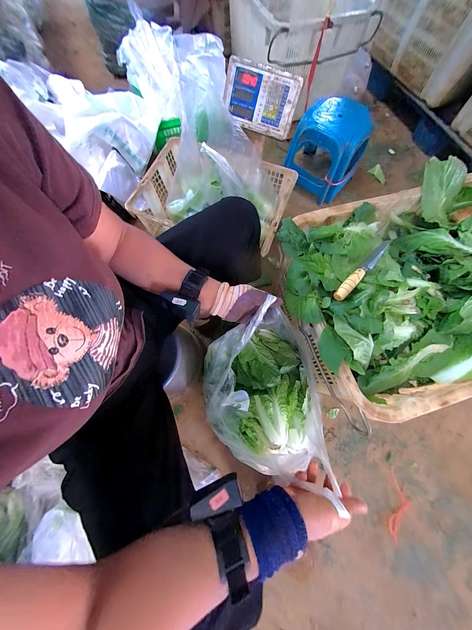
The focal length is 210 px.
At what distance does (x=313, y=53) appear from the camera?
85.2 cm

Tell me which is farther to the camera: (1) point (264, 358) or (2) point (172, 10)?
(2) point (172, 10)

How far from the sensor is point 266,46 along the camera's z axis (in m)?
0.883

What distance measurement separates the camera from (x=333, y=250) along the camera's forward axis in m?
0.452

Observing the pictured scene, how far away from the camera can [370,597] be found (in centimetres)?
52.5

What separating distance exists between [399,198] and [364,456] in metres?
0.777

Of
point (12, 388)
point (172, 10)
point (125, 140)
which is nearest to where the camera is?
point (12, 388)

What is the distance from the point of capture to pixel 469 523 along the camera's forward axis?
0.603 m

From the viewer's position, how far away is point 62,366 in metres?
0.205

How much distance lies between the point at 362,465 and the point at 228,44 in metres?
2.104

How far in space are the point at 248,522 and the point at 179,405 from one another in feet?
1.605

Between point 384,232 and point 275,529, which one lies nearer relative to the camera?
point 275,529

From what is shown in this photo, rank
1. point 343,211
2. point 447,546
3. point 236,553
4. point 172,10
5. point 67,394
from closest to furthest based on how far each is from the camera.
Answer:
point 67,394
point 236,553
point 343,211
point 447,546
point 172,10

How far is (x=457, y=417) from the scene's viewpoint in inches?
26.52

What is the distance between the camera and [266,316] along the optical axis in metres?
0.406

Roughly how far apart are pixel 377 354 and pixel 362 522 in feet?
1.814

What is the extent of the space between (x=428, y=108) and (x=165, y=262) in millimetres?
1540

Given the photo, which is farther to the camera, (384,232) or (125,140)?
(125,140)

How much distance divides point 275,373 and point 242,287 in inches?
11.99

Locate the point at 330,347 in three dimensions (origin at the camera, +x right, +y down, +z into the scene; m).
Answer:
(0.180, 0.062, 0.391)

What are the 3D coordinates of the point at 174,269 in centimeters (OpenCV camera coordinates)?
(-10.8, -7.9, 36.3)

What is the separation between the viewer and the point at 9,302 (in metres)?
0.180

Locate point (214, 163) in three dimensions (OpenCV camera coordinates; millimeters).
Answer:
(-64, -439, 599)
